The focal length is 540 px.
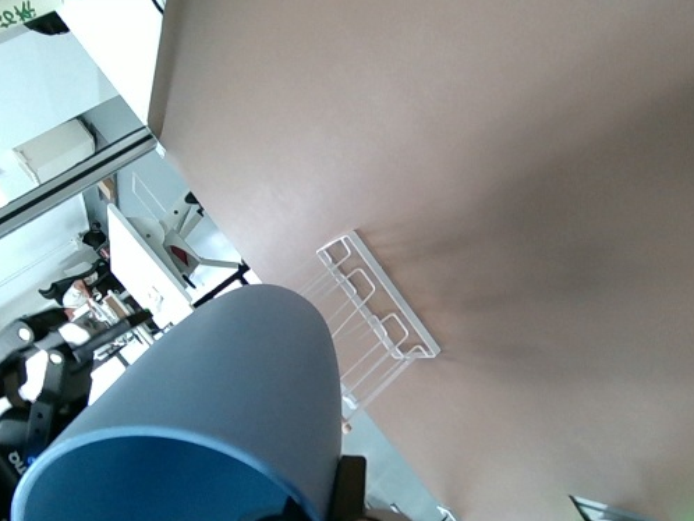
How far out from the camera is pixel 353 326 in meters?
1.006

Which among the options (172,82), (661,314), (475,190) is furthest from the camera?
(172,82)

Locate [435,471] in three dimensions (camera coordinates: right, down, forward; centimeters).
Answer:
(20.2, 48.1, 119.2)

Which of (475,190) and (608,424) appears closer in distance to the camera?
(475,190)

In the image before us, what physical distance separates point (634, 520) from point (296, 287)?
0.715 meters

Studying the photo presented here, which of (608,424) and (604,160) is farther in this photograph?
(608,424)

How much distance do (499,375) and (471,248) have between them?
0.718 ft

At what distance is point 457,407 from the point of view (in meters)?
0.889

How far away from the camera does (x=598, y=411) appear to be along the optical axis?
0.607 meters

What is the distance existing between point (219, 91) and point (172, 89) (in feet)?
0.573

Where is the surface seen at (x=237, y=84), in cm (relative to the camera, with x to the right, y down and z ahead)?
(-15.3, -24.7, 78.0)

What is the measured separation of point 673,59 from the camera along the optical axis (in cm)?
33.4

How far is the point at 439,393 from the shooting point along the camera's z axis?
906mm

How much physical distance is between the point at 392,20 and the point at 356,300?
19.73 inches

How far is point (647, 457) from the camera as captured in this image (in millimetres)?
590

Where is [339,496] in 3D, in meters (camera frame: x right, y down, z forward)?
(-0.002, 0.059, 0.131)

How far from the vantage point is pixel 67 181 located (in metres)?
1.118

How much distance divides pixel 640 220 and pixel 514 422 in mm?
450

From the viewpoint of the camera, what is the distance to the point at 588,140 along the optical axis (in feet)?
1.355

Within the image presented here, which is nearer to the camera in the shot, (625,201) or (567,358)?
(625,201)

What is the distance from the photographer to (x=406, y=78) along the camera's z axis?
20.56 inches

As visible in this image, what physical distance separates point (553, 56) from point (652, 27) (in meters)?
0.073

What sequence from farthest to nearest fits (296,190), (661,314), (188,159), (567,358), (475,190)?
(188,159)
(296,190)
(567,358)
(475,190)
(661,314)
